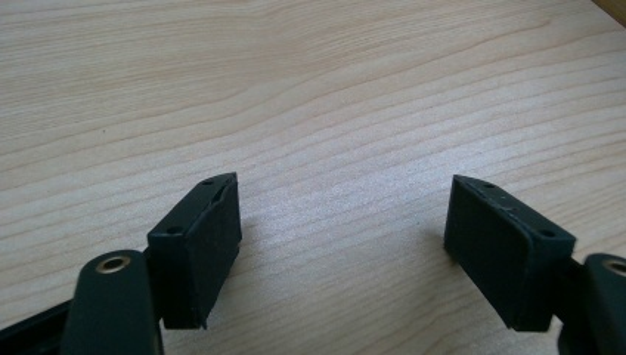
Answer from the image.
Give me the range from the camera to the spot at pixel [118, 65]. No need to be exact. 14 centimeters.
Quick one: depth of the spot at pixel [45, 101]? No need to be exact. 13 centimeters.
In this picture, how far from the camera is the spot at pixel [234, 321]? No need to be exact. 9 centimeters.
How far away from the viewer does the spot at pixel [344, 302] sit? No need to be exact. 10 centimeters.
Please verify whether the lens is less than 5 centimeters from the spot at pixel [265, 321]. No.
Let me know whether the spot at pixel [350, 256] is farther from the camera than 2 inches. Yes.
